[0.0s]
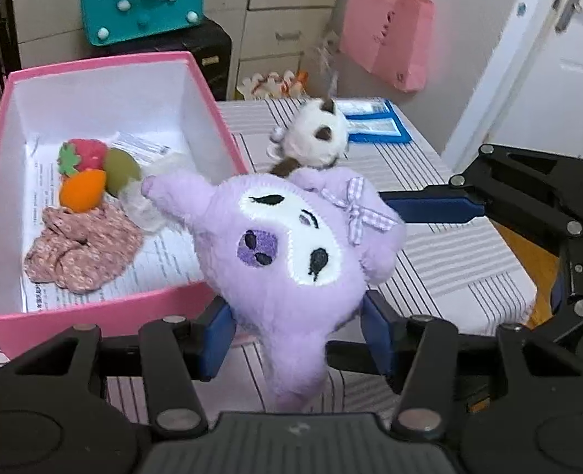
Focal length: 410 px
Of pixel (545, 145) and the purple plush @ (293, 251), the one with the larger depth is pixel (545, 145).
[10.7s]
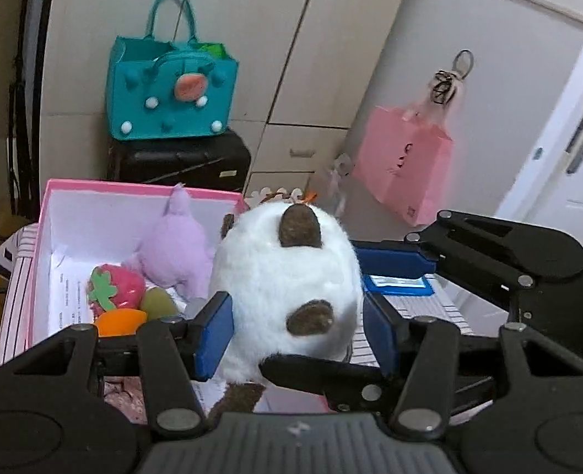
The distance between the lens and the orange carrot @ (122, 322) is 32.9 centimeters.
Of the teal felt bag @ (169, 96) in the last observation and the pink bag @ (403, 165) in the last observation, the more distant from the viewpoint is the pink bag.
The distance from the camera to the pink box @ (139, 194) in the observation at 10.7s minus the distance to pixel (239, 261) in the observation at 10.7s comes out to 22.0 centimeters.
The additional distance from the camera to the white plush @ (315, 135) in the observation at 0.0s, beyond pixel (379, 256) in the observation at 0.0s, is 26.3 centimeters.
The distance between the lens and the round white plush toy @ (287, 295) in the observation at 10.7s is 15.2 centimeters.
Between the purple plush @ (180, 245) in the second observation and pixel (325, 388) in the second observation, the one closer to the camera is pixel (325, 388) in the second observation.
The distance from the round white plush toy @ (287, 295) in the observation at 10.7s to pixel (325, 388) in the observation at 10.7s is 3.7 centimeters.
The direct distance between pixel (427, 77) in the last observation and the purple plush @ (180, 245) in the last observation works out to 101.1 centimeters.
